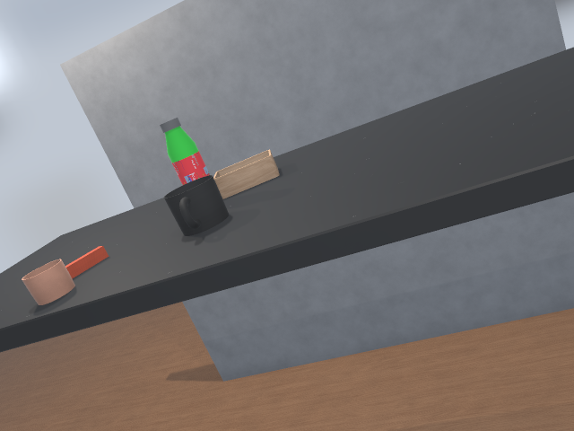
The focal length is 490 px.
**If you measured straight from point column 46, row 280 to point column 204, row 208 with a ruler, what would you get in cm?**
21.3 centimetres

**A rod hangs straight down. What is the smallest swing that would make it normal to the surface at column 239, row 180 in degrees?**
90 deg

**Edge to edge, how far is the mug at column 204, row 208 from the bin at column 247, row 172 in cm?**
9.1 centimetres

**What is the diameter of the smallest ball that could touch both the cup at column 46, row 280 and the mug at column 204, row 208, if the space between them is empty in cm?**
15.2 centimetres

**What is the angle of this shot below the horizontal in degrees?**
15 deg

